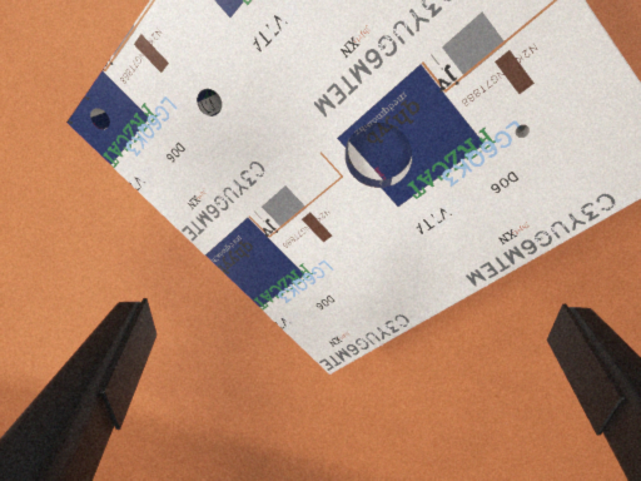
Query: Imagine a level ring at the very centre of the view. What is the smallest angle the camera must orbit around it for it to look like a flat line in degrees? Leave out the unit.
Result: 60
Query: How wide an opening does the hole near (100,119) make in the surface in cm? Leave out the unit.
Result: 1
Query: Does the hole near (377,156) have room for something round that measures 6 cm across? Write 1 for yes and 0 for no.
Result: 0
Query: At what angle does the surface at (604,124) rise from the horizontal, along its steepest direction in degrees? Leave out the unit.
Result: 0
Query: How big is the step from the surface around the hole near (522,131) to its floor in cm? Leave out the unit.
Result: 1
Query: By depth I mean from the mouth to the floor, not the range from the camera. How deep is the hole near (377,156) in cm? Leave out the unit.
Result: 1
